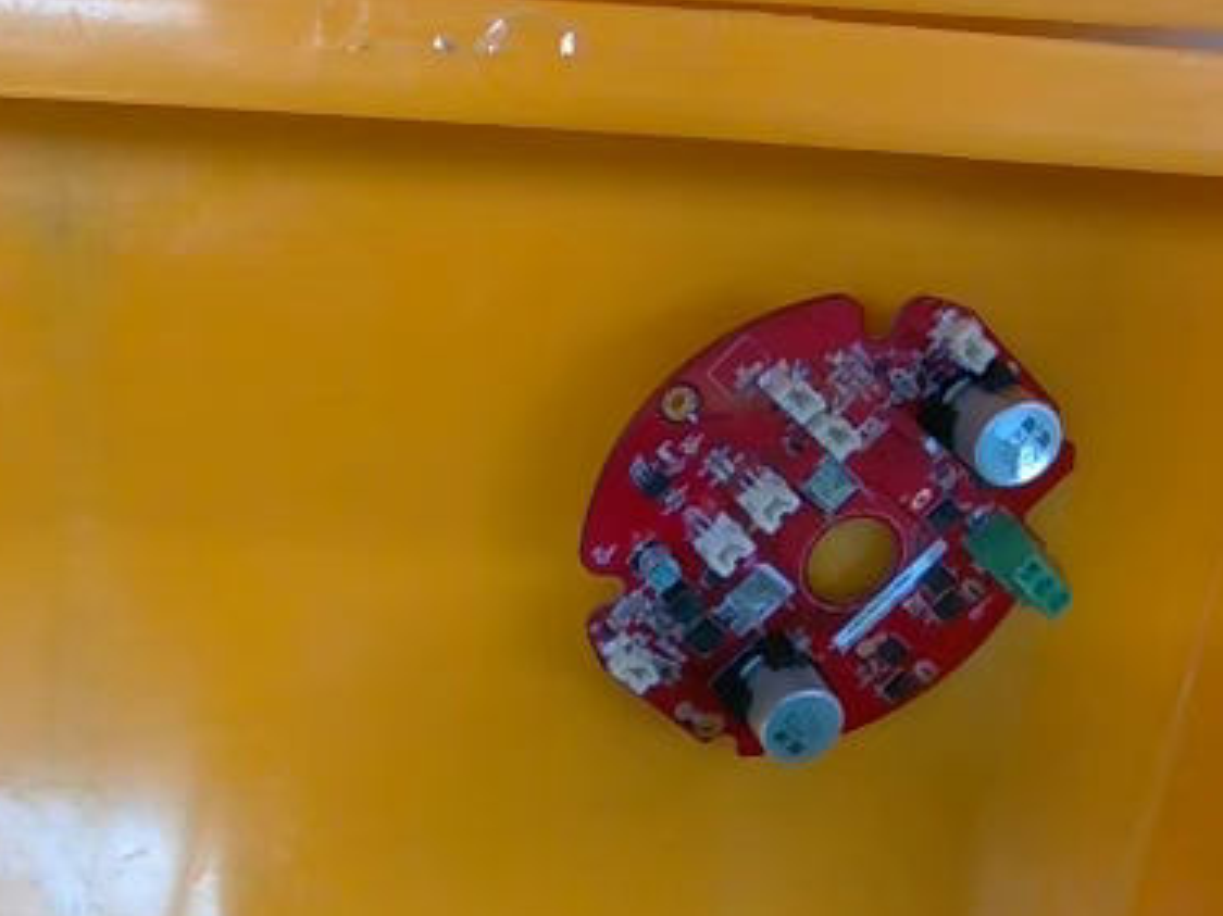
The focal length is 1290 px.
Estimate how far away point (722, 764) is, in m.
0.260
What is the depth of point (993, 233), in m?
0.228
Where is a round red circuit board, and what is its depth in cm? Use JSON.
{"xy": [712, 523], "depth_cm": 22.7}
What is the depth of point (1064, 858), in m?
0.272
